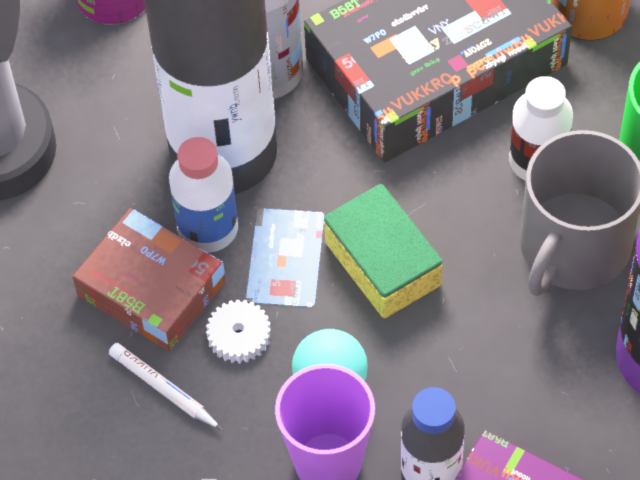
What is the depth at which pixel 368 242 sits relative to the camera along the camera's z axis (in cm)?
162.8

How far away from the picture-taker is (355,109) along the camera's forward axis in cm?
171.0

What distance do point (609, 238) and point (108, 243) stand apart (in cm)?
38.7

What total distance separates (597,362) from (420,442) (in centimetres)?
19.5

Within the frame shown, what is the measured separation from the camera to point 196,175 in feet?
5.222

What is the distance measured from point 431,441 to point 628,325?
18.0 centimetres

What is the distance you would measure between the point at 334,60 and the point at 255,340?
0.243 metres

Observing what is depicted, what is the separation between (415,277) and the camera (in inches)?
63.48

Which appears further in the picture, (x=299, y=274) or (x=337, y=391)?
(x=299, y=274)

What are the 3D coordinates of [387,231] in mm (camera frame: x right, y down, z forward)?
(52, -7, 1633)

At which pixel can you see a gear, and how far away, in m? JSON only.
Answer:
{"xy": [243, 340], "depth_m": 1.619}

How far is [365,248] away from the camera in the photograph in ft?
5.333

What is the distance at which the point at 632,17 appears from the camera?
1.778 meters

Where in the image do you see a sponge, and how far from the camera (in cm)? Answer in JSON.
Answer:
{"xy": [383, 250], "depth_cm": 162.4}

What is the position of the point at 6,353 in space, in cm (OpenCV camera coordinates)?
(-24.3, 8.8, 163.3)

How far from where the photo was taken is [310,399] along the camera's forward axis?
5.064 ft

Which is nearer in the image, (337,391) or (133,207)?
(337,391)

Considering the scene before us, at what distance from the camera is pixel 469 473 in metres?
1.532
